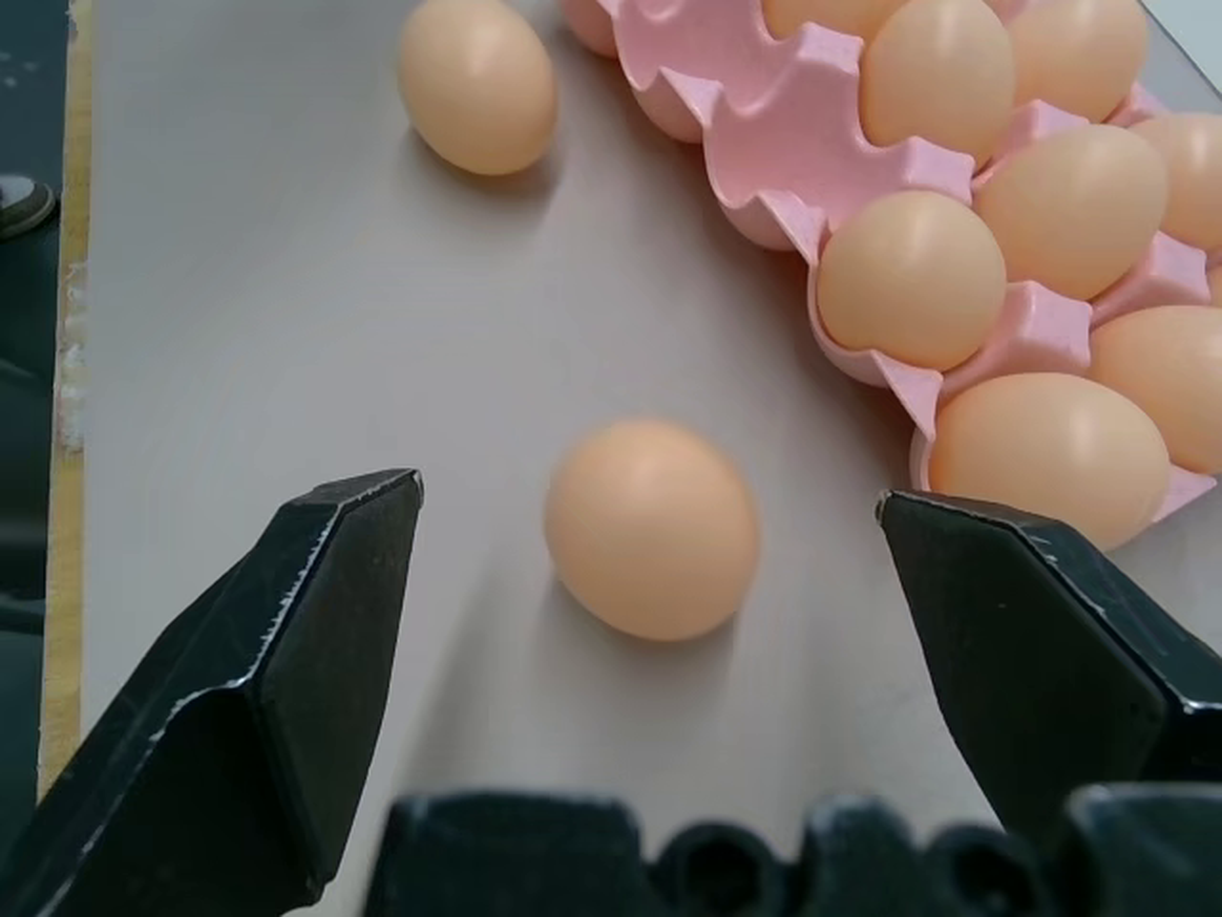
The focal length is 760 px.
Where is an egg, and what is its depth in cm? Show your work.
Location: (478, 77)
Endpoints: (400, 87), (556, 87)
Size in the image = 556 - 400 = 156 px
Real size ≈ 3.9 cm
Depth = focal length · real size / size in the image = 760 · 3.9 / 156 = 19.0 cm
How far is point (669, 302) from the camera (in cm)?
19.6
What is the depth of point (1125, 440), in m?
0.146
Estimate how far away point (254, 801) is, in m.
0.061
